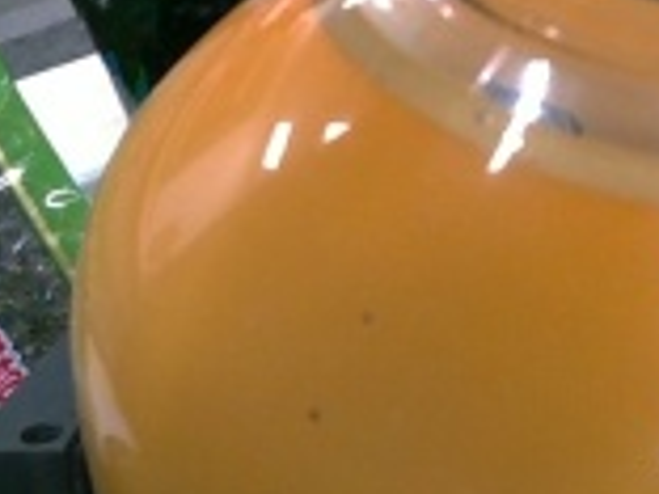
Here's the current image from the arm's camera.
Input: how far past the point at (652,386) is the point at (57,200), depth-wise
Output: 6.6 inches
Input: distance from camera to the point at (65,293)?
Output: 8.5 inches
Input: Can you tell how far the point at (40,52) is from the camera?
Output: 63.4 inches
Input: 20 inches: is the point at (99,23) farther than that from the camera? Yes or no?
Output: No
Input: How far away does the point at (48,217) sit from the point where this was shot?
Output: 8.6 inches
